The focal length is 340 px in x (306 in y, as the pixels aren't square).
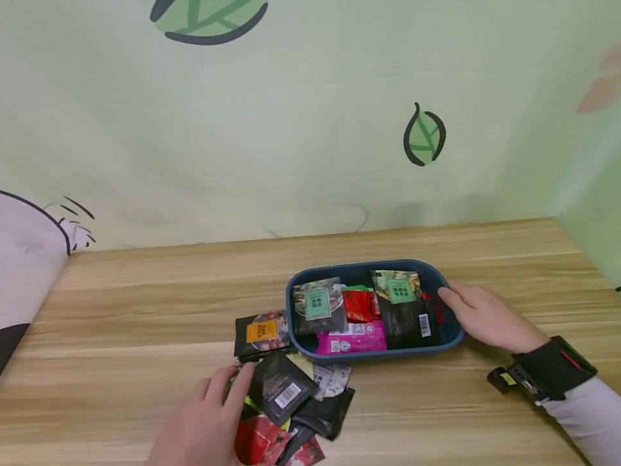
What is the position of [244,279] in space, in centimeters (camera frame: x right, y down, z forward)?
(-12.4, 9.6, 62.1)

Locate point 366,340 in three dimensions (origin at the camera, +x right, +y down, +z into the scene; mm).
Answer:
(77, 168, 478)

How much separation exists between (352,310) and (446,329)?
0.147 metres

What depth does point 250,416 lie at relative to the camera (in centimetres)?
43.6

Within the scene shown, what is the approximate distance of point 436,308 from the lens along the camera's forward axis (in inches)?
20.43

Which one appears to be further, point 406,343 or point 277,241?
point 277,241

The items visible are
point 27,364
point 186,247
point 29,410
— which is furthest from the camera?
point 186,247

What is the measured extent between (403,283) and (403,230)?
0.591 feet

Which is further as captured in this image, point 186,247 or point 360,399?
point 186,247

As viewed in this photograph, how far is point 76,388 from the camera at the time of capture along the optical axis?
0.479 metres

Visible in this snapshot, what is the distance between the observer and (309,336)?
500mm

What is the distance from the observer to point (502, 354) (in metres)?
0.505

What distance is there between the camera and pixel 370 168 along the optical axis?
565 millimetres

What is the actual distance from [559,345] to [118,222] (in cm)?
71.9

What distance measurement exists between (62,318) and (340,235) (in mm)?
555

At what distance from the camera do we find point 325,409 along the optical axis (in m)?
0.452

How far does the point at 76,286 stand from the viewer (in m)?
0.636

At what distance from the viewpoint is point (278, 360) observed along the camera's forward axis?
489 millimetres

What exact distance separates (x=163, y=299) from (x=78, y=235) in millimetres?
252

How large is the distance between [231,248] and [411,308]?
36.8 cm

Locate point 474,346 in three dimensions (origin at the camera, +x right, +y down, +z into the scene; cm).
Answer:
(24.1, 18.6, 51.6)

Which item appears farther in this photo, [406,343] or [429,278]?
[429,278]

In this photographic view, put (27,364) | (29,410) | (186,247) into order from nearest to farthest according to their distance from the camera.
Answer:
1. (29,410)
2. (27,364)
3. (186,247)
